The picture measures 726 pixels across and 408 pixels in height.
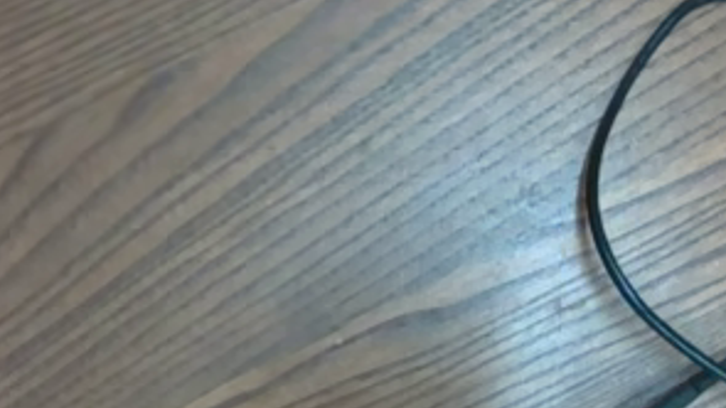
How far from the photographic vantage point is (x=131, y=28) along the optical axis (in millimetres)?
330

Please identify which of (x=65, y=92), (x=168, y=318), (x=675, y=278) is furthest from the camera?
(x=65, y=92)

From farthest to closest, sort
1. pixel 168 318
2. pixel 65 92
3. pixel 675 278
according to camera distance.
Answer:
pixel 65 92, pixel 168 318, pixel 675 278

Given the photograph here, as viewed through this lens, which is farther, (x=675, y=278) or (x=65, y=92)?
(x=65, y=92)

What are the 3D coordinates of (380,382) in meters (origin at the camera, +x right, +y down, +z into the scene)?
(0.007, 0.066, 0.294)

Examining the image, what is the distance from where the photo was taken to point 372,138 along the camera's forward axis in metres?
0.311

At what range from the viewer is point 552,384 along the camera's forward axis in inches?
11.27

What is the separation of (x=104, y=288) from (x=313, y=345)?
81mm

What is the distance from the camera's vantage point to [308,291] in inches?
11.94

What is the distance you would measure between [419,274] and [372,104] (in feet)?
0.222

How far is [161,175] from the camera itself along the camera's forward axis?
318 mm

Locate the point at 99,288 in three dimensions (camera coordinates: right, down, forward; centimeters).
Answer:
(-9.6, 3.2, 31.3)

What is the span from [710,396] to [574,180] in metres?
0.096

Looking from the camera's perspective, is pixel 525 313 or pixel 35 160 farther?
pixel 35 160

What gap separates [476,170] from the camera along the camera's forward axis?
0.997 feet

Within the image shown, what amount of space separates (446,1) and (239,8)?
0.080m

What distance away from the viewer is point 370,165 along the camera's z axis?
309mm

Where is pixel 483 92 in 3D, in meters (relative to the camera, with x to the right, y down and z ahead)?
(0.047, -0.043, 0.309)

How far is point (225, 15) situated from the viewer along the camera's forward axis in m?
0.326

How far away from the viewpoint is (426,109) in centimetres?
31.0

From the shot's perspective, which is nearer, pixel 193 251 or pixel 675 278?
pixel 675 278

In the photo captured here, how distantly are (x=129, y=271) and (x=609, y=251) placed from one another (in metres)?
0.179

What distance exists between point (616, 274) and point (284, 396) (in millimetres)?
131
